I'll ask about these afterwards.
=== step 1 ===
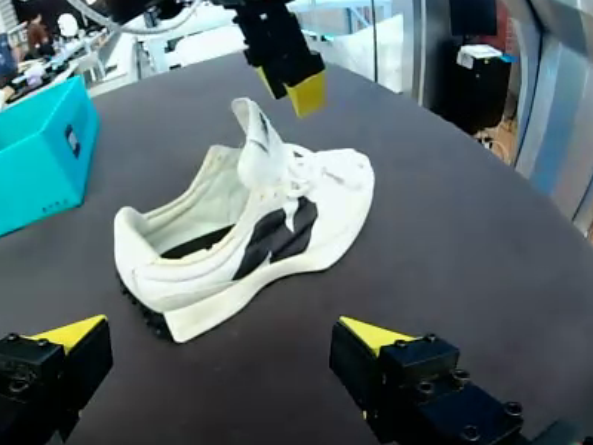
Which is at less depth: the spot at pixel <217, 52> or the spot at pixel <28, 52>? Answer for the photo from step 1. spot at pixel <217, 52>
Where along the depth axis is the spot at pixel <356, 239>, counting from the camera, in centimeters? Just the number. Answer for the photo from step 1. 33.9
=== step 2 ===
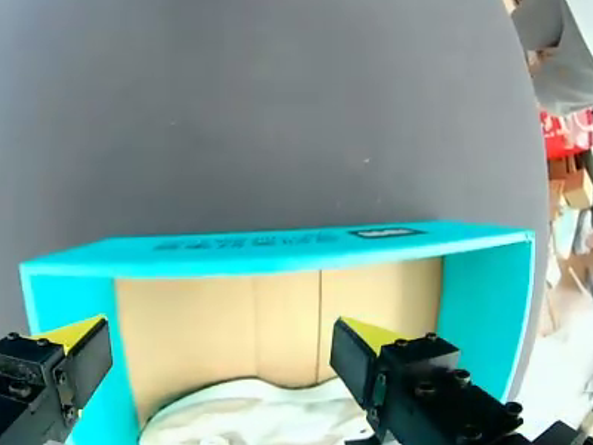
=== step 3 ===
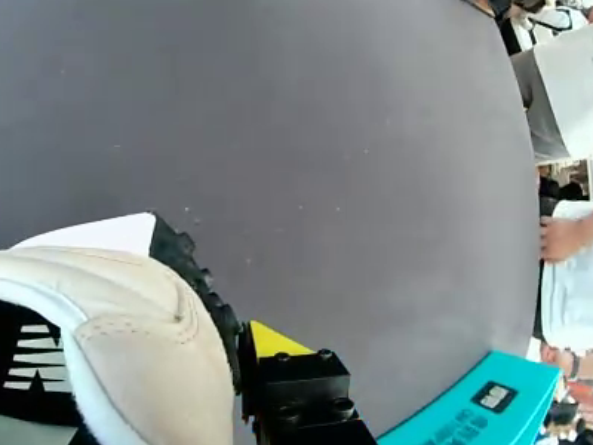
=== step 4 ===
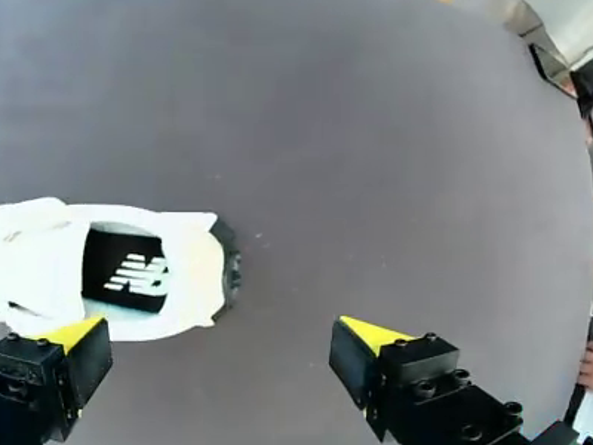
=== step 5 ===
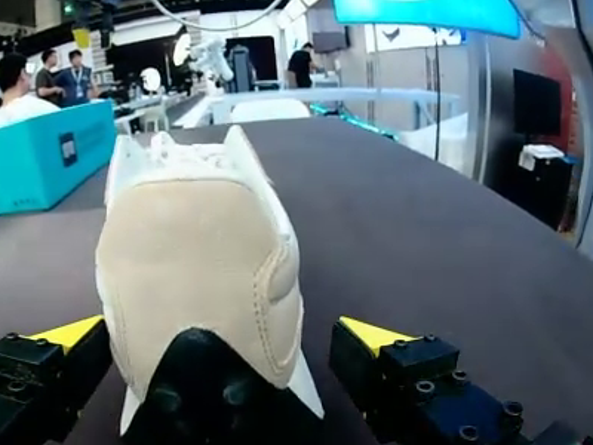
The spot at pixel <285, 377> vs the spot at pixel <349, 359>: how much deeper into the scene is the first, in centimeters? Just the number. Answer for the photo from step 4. 15.4
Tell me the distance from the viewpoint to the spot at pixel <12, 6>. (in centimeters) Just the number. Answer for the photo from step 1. 328.3
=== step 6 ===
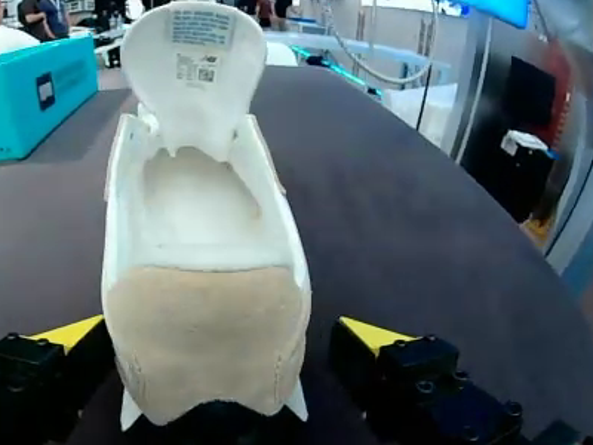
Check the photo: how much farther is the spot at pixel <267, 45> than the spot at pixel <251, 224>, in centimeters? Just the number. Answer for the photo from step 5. 599.5
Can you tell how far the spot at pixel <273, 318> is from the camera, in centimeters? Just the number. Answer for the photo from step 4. 26.1
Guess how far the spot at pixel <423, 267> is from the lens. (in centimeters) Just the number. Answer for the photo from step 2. 32.6
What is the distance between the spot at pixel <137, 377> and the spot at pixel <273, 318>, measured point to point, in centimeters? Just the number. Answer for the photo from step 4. 13.6
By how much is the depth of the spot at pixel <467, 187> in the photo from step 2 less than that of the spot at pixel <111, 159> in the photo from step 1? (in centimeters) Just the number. 15.9
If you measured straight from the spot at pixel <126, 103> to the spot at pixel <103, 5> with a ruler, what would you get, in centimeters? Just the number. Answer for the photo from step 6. 696.0
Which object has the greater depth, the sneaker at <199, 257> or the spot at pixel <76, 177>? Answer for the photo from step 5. spot at pixel <76, 177>
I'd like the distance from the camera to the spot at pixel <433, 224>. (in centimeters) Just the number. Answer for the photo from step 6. 31.1
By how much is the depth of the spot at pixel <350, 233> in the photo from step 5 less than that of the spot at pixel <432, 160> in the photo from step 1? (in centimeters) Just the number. 13.6
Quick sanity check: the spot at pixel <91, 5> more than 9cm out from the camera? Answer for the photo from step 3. Yes.
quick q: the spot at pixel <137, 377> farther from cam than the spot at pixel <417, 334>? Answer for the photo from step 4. No.
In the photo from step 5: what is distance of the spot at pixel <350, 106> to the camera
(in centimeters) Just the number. 470.2
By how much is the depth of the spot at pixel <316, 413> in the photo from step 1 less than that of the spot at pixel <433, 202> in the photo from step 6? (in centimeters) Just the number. 13.6
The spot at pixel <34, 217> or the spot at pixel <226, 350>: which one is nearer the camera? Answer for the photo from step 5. spot at pixel <226, 350>
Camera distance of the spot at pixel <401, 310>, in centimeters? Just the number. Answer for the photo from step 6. 21.7
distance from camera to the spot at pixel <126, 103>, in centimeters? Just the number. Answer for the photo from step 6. 49.7
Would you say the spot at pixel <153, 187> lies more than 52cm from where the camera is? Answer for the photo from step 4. No.
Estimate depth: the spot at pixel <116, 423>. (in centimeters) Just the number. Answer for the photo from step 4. 22.2
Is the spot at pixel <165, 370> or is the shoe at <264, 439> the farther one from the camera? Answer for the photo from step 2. spot at pixel <165, 370>
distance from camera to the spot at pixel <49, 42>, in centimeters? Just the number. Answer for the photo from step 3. 14.7
